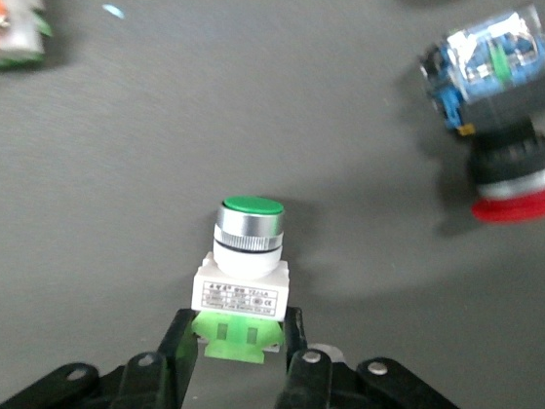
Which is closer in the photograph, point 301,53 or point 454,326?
point 301,53

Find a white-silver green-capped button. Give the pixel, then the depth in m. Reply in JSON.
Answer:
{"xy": [244, 258], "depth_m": 0.145}

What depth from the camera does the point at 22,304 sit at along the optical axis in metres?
0.18

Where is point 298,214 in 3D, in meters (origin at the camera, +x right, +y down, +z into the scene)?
(0.012, 0.005, 0.177)

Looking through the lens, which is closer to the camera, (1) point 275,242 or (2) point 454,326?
(1) point 275,242

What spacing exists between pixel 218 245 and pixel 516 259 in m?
0.14

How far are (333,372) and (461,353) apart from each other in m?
0.11

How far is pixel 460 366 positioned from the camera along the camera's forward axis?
191 millimetres

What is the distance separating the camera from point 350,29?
0.16 meters

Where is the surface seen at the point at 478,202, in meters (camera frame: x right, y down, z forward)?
(0.090, -0.001, 0.167)

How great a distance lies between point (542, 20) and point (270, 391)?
0.697ft

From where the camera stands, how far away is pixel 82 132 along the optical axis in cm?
16.9

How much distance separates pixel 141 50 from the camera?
163 mm

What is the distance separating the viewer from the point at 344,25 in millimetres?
163

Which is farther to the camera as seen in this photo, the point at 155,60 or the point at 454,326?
the point at 454,326

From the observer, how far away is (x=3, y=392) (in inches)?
7.53

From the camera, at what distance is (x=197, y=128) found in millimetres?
170

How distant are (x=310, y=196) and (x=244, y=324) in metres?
0.07
